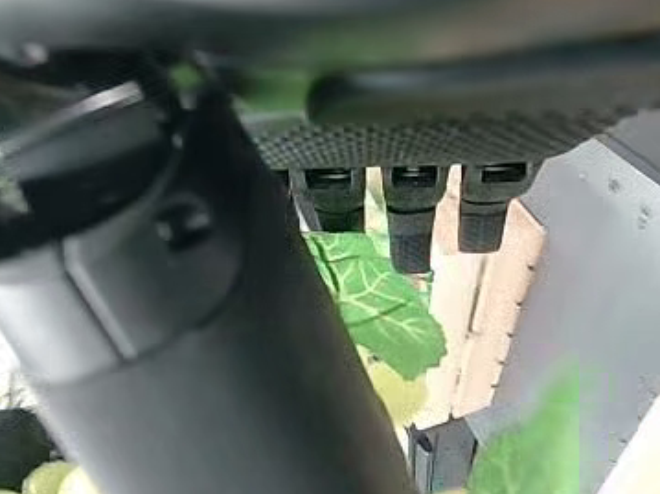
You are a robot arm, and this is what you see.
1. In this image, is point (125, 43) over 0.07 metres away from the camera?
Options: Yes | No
No
